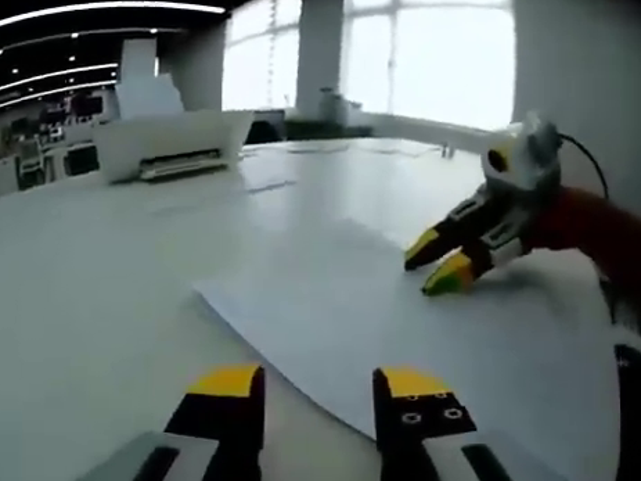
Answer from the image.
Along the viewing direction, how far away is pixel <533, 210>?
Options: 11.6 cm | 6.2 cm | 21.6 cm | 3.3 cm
21.6 cm
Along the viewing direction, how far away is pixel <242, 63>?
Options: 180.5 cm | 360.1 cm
360.1 cm
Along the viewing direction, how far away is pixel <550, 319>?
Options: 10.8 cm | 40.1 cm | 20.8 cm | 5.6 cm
20.8 cm
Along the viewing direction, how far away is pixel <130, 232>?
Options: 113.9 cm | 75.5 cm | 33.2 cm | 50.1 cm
33.2 cm
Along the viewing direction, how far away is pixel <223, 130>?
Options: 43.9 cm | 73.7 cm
73.7 cm
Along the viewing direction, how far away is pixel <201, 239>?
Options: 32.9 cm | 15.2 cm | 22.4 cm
32.9 cm
